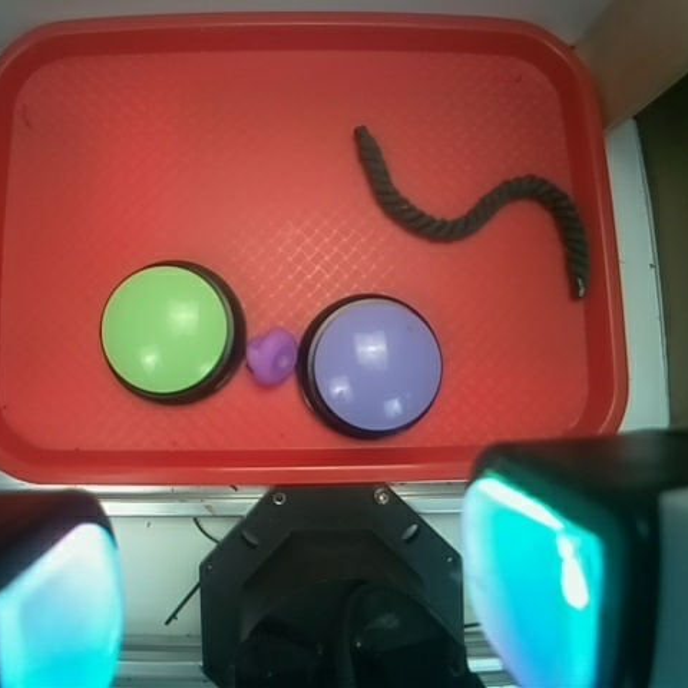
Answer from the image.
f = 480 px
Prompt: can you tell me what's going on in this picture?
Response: a gripper is seen from above a red tray holding two round domed buttons, a small purple object and a piece of dark twisted rope.

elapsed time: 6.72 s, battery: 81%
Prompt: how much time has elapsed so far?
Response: 6.72 s have elapsed so far.

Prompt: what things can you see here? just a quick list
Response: red tray, green button, purple button, small purple object, dark rope, gripper parts

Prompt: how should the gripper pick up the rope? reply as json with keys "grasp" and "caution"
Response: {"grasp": "pinch it near the middle and lift slowly", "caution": "it looks flexible, so the ends may droop or swing"}

